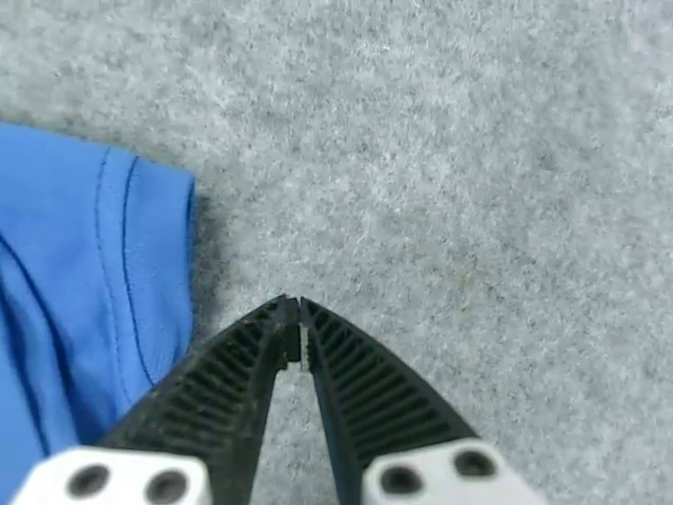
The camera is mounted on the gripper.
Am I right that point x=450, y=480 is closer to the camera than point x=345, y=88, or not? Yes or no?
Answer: Yes.
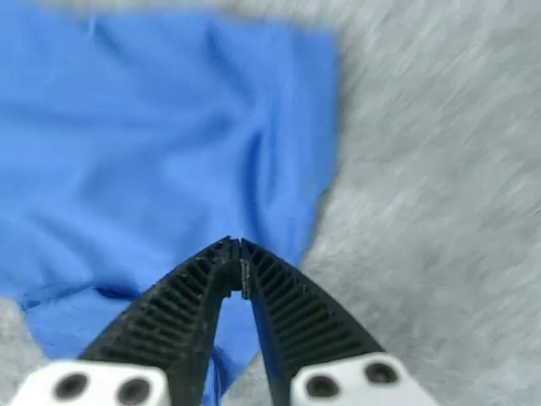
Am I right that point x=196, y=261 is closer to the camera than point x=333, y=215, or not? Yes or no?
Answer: Yes.
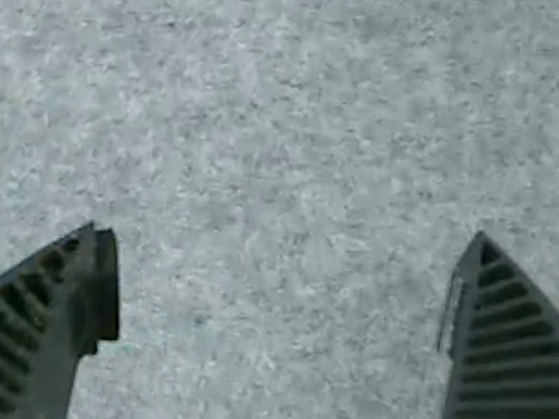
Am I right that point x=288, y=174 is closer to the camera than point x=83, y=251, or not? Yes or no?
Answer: No.
